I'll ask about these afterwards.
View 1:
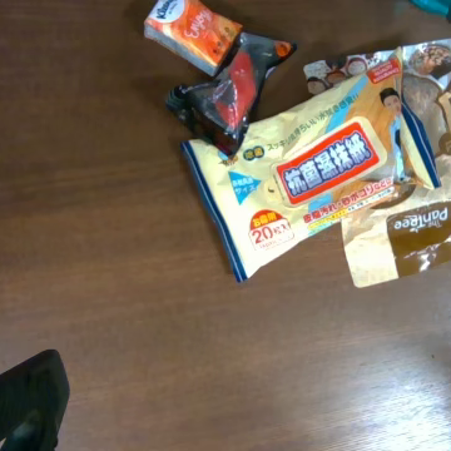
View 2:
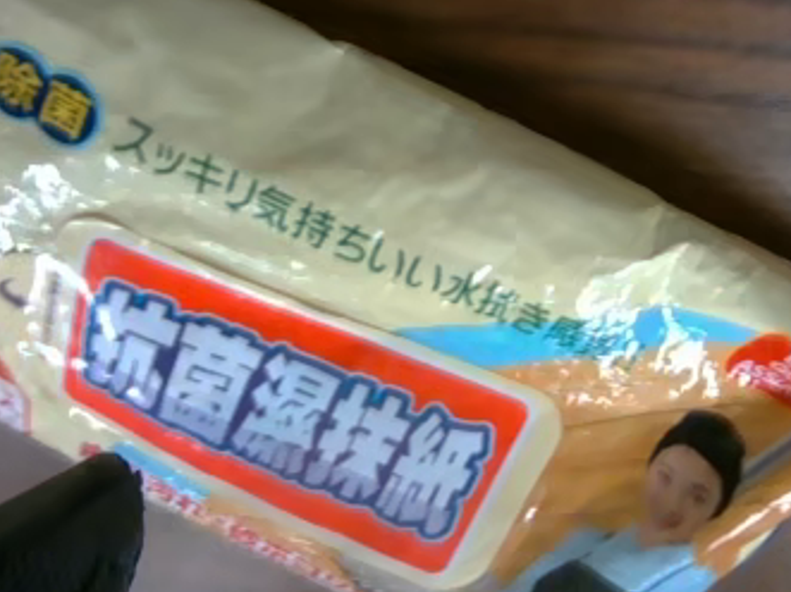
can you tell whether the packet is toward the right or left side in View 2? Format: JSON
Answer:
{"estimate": "left"}
